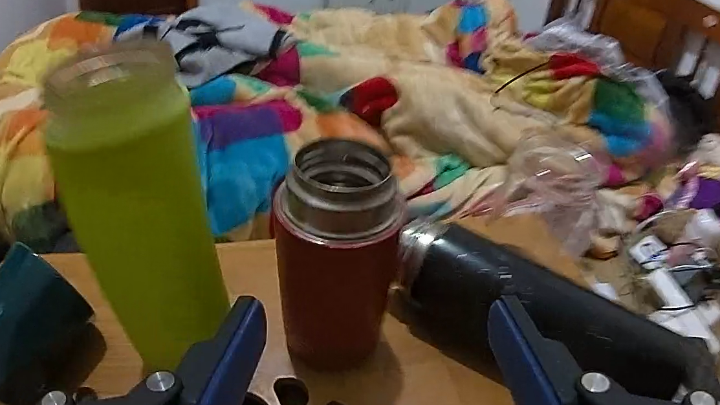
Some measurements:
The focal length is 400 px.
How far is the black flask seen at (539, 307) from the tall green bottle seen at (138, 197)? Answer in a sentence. They're about 20.4 cm apart.
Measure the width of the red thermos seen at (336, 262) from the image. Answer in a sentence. It's about 5.7 cm across.
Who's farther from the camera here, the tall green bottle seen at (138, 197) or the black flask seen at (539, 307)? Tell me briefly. The black flask, I'd say.
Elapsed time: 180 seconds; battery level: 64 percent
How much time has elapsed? The elapsed time is 180 seconds.
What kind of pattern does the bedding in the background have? It has bold multicoloured patches alongside cream areas.
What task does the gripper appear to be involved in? It seems to be reaching toward or handling the bottles and flasks on a wooden surface.
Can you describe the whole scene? Several drink containers, including a green bottle, an open red flask and a black flask on its side, sit on a wooden surface with dark gripper fingers in front. Behind them is a bed with rumpled, colourful bedding and a grey piece of fabric on top. The area on the right looks cluttered with assorted items.
